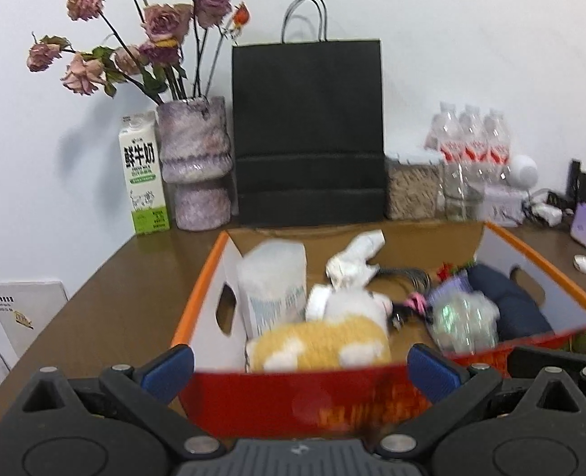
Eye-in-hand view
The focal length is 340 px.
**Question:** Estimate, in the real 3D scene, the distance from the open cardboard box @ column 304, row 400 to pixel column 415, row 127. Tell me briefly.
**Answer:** I'd say 61.0 cm.

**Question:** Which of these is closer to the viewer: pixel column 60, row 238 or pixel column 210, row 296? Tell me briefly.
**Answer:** That's pixel column 210, row 296.

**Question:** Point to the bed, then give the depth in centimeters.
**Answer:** I'd need a view that shows the bed, and this one doesn't.

